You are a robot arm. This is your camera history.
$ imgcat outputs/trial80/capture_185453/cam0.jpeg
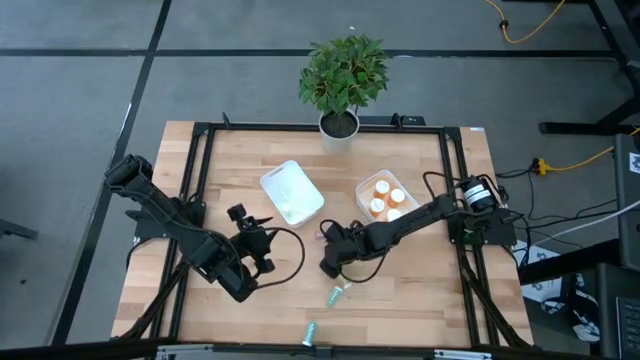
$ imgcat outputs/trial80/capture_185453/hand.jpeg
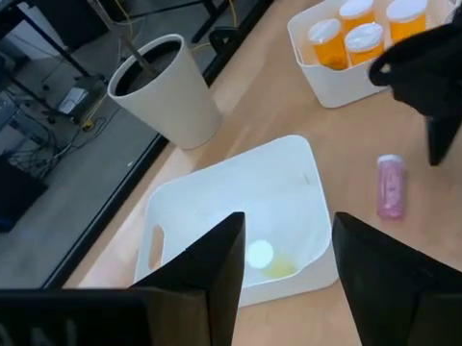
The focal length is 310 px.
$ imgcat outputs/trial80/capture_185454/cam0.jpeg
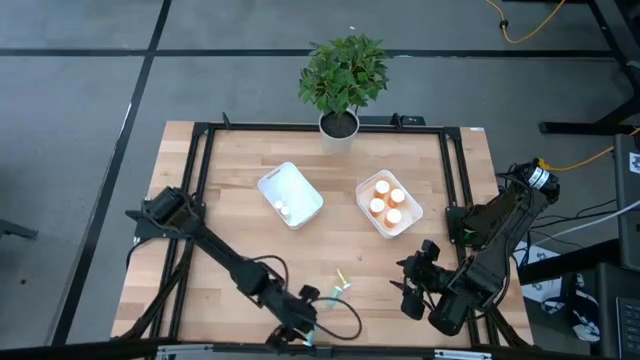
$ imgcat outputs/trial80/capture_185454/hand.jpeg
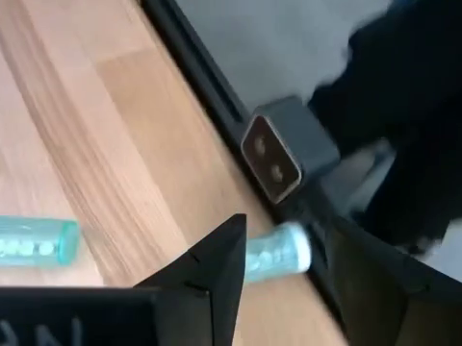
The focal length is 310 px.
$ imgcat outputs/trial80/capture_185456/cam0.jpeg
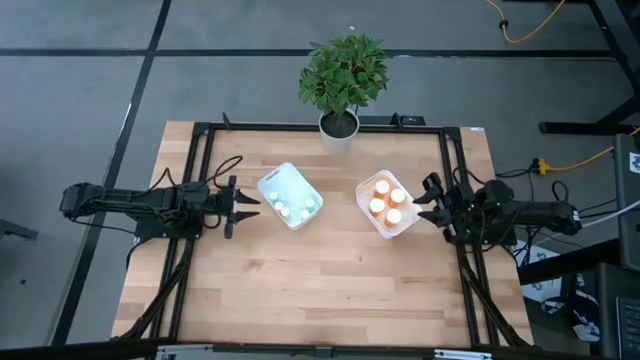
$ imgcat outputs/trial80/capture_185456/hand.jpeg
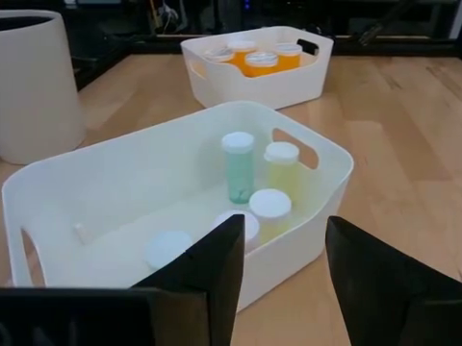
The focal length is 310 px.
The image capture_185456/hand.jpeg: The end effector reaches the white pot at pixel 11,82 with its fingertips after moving 9.7 inches to the left, 1.6 inches up and 8.3 inches forward.
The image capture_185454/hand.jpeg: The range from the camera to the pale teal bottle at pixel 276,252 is 6.4 inches.
